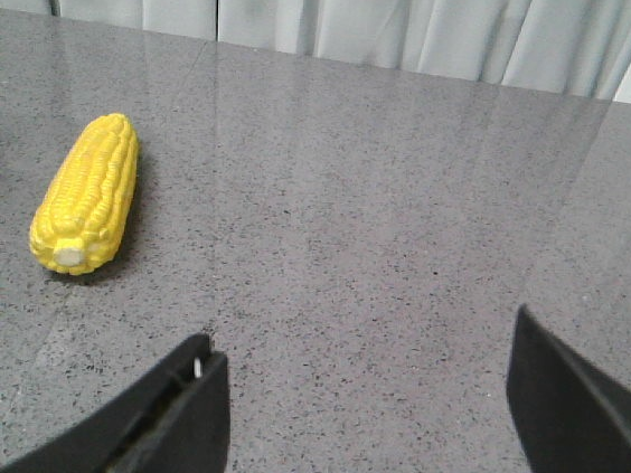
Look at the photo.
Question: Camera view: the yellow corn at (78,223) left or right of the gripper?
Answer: Left

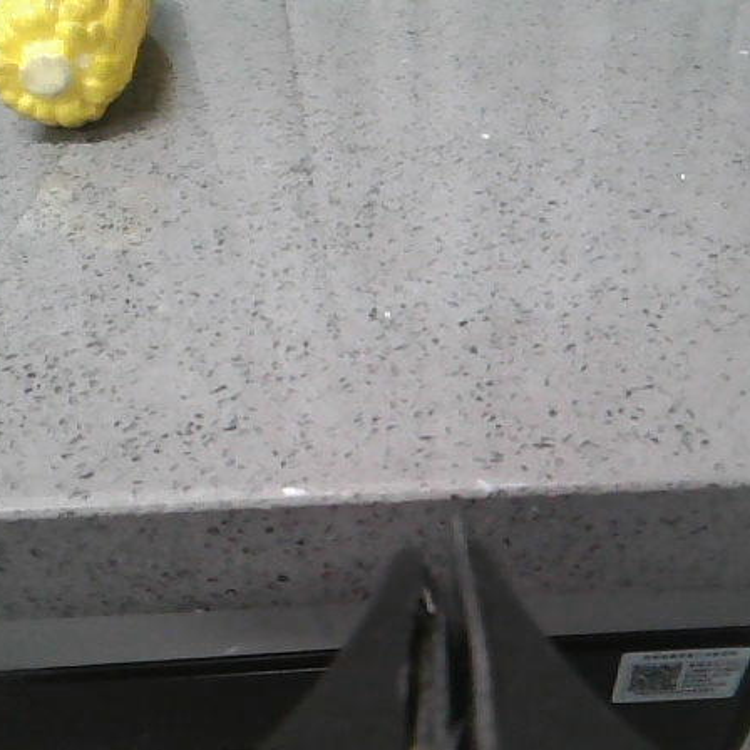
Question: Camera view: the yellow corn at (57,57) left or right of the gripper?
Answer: Left

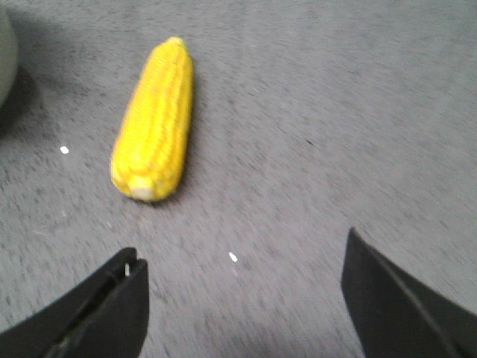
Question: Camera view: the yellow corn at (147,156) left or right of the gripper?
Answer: Left

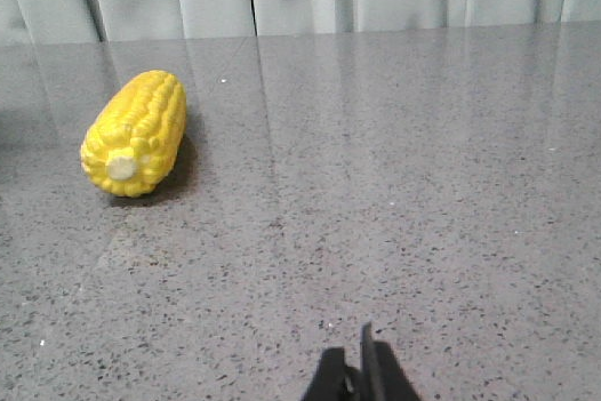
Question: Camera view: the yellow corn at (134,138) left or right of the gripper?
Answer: Left

